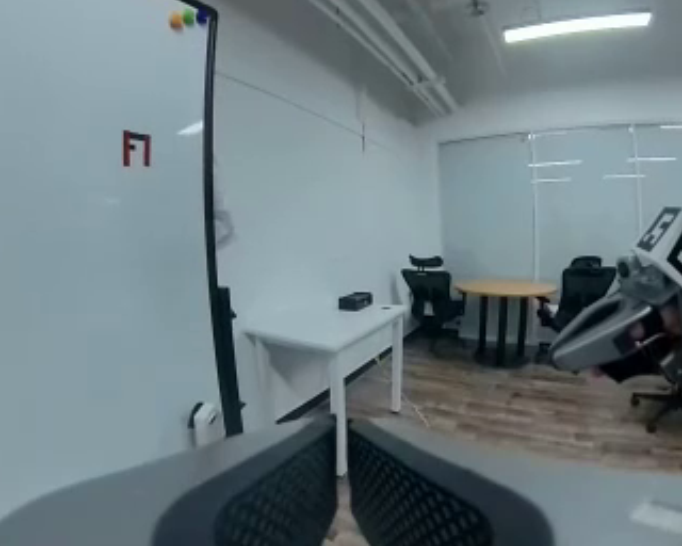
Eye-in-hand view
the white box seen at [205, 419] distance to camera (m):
0.51
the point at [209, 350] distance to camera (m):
0.59
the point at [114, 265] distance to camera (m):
0.43
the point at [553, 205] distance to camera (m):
3.17
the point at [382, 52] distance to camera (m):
2.35
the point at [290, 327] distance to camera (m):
1.79
